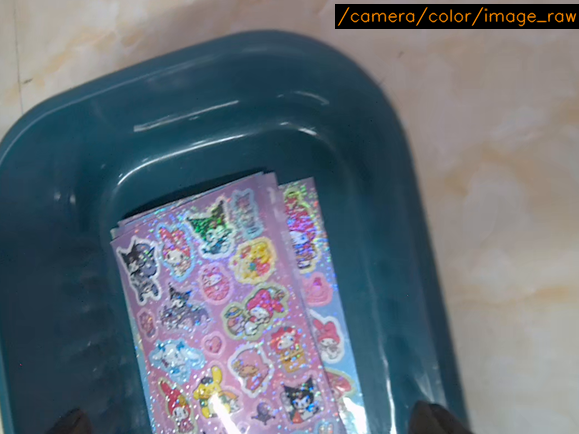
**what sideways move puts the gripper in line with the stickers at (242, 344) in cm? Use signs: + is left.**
0.6

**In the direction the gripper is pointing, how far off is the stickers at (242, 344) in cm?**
6.9

